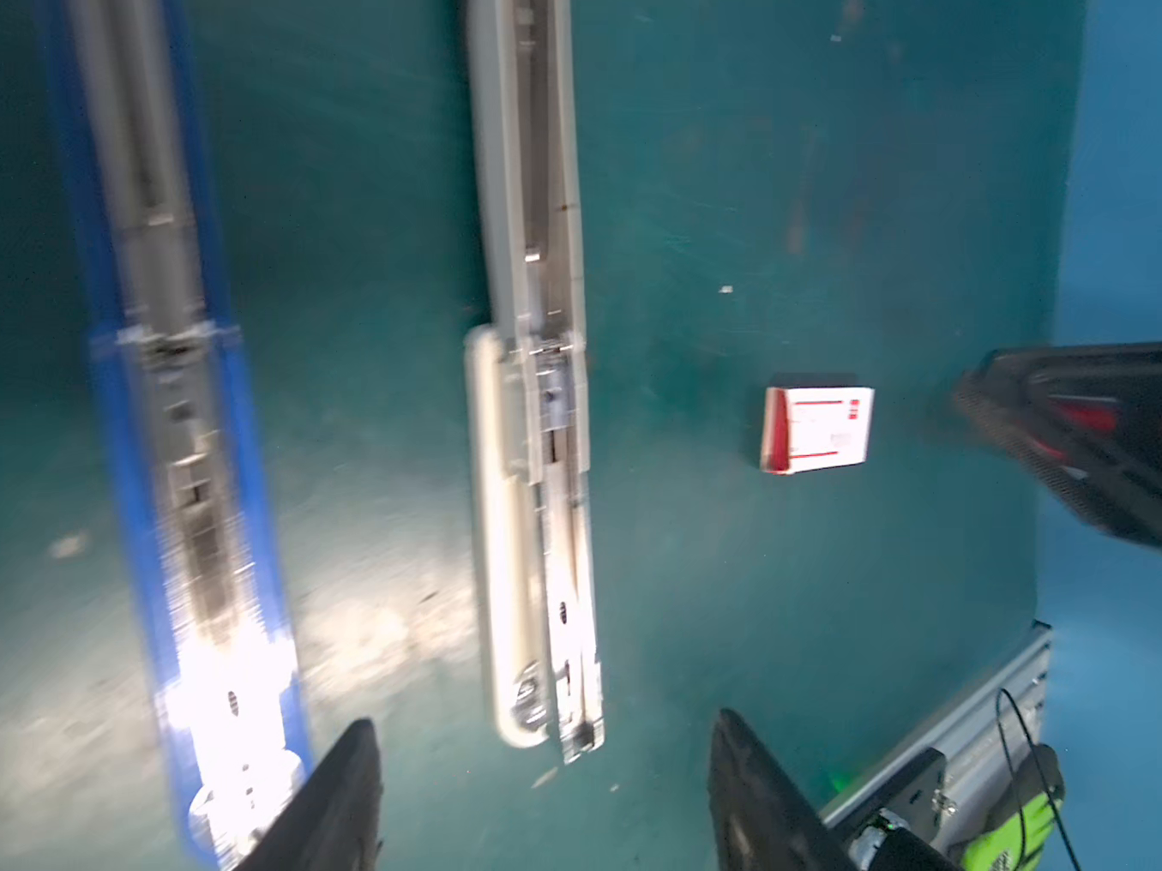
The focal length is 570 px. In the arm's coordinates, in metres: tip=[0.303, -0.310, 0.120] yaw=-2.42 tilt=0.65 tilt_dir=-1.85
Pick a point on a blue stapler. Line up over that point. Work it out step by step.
Blue stapler: pixel (157, 376)
Going straight down, the gripper lands at: (349, 539)
Offset right in the image ≈ -0.048 m
Offset up in the image ≈ 0.051 m
Image right, in the arm's axes = (cos(yaw), sin(yaw)) = (cos(-2.42), sin(-2.42)) = (-0.751, -0.661)
Image up, in the arm's axes = (-sin(yaw), cos(yaw)) = (0.661, -0.751)
Move = offset right × image right + offset up × image up = -0.048 × (-0.751, -0.661) + 0.051 × (0.661, -0.751) = (0.070, -0.007) m
Goal = tip + move = (0.303, -0.310) + (0.070, -0.007) = (0.373, -0.317) m
Distance to move = √(0.070² + (-0.007)²) = 0.070 m
Already lined up (within 0.02 m)? 0.070 ≥ 0.02, so no
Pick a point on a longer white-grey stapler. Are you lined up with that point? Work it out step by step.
Longer white-grey stapler: pixel (532, 289)
Going straight down, the gripper lands at: (349, 539)
Offset right in the image ≈ 0.050 m
Offset up in the image ≈ 0.073 m
Image right, in the arm's axes = (cos(yaw), sin(yaw)) = (cos(-2.42), sin(-2.42)) = (-0.751, -0.661)
Image up, in the arm's axes = (-sin(yaw), cos(yaw)) = (0.661, -0.751)
Move = offset right × image right + offset up × image up = 0.050 × (-0.751, -0.661) + 0.073 × (0.661, -0.751) = (0.011, -0.088) m
Goal = tip + move = (0.303, -0.310) + (0.011, -0.088) = (0.314, -0.398) m
Distance to move = √(0.011² + (-0.088)²) = 0.089 m
Lined up (within 0.02 m)? 0.089 ≥ 0.02, so no
